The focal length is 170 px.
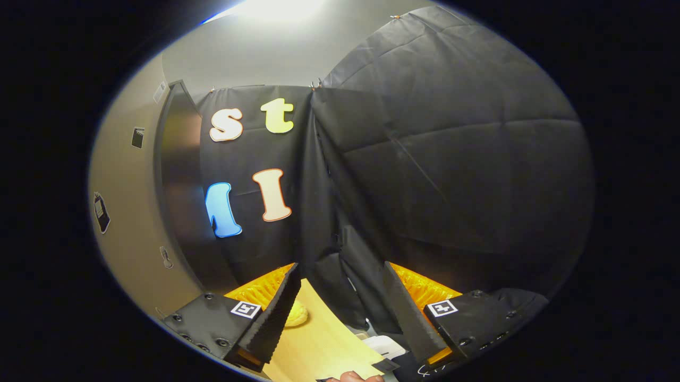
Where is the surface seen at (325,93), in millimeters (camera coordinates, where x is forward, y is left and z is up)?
(779, 85, 642)

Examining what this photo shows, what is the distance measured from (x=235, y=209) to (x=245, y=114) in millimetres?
591

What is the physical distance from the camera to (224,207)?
657 mm

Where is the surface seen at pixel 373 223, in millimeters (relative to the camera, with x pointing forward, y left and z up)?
(682, -132, -131)

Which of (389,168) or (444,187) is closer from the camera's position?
(444,187)

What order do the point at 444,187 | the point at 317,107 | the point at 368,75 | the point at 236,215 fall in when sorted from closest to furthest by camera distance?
the point at 444,187 → the point at 368,75 → the point at 236,215 → the point at 317,107

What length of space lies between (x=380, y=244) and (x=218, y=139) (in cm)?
97.3

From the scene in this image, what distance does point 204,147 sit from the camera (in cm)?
60.6

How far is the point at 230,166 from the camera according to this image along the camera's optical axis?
27.58 inches

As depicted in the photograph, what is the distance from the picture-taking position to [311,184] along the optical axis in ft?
3.013

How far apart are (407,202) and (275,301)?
0.475 metres

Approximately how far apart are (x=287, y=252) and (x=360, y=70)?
1064 mm

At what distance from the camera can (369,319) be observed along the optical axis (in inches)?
34.30

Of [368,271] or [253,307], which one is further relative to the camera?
[368,271]

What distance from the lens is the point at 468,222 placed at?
1.052 ft

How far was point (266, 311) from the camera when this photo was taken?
6.6 cm

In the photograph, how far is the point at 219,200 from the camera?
25.34 inches

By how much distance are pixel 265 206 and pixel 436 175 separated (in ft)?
2.513

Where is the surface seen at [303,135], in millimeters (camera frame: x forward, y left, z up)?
(924, 225, 399)

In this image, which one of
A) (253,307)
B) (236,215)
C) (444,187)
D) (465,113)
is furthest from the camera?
(236,215)

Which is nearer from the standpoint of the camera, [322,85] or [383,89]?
[383,89]

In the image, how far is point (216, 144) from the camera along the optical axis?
2.126 feet

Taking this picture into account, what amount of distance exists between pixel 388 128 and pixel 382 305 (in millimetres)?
989
